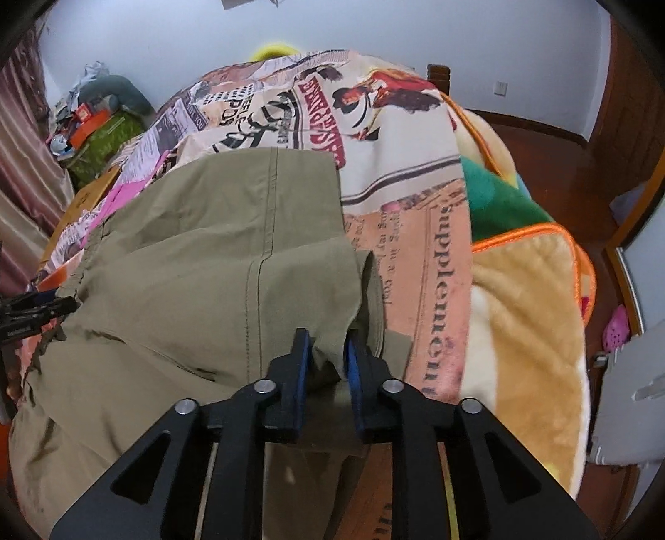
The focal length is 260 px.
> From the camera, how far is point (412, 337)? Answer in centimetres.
It's about 14.6 centimetres away.
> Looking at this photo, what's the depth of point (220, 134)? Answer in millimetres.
I'd say 282 millimetres.
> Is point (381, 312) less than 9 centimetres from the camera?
no
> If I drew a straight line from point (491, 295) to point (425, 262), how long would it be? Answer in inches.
Roughly 2.1 inches.
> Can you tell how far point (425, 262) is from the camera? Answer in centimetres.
Around 17.0 centimetres.
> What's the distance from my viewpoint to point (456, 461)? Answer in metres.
Looks like 0.053 metres.
